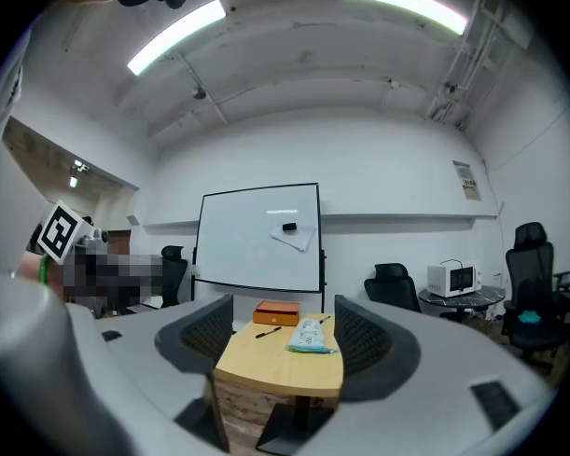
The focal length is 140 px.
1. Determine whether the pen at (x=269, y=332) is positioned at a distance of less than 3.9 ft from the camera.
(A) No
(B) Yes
B
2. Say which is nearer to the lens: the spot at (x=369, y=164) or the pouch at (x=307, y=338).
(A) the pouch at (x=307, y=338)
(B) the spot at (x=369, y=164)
A
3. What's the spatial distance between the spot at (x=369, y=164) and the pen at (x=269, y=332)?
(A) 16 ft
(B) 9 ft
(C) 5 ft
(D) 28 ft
C
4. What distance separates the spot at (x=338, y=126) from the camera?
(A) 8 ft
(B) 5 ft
B
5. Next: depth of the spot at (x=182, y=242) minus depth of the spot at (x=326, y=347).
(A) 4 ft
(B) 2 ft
A
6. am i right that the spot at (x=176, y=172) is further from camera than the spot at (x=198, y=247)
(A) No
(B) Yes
B
